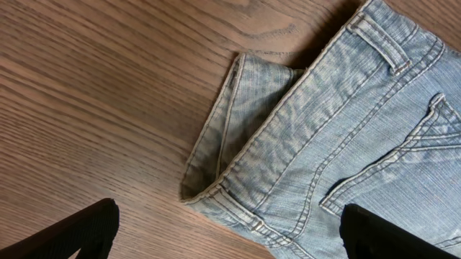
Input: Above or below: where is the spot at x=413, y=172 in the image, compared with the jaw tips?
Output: above
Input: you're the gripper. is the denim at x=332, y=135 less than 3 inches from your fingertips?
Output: no
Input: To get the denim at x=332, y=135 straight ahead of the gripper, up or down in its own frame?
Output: down
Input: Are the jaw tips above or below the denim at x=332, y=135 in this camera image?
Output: below
